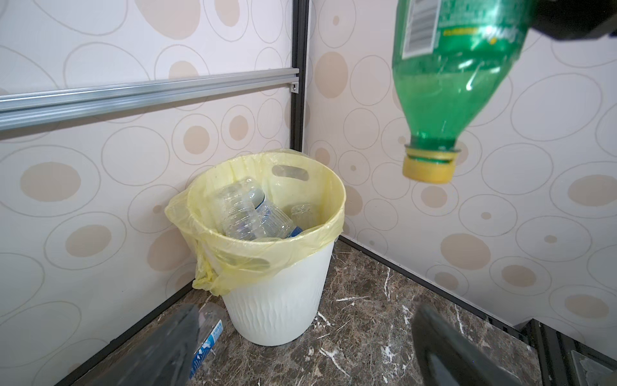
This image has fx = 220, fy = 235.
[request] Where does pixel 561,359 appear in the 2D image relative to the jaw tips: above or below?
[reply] Below
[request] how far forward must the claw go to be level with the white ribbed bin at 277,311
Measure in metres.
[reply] ~0.183 metres
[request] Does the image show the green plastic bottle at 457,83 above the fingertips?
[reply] Yes
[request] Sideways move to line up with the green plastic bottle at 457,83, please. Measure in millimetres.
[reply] Right by 75 millimetres
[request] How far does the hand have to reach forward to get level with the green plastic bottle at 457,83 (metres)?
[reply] ~0.054 metres
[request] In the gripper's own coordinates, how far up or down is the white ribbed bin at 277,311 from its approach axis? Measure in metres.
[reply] Down by 0.245 metres
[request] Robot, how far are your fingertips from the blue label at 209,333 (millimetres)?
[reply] ~423 millimetres
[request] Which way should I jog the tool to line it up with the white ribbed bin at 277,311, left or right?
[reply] Left
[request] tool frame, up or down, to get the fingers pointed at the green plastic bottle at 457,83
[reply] Up
